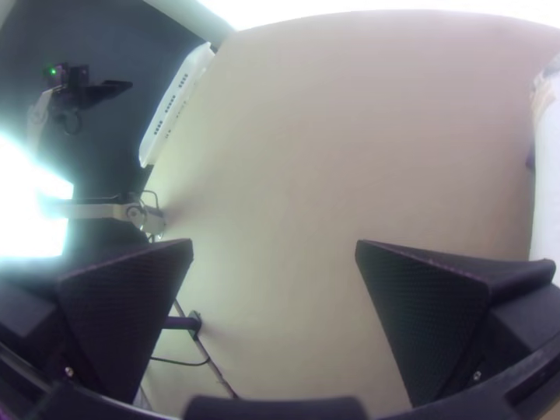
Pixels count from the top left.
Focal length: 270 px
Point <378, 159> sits 13.3 inches from the camera.
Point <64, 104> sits 16.1 inches from the camera.
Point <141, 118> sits 60.1 inches from the camera.
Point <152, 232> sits 27.4 inches from the camera.
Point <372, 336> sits 11.1 inches from the camera.
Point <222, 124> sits 25.2 inches from the camera.
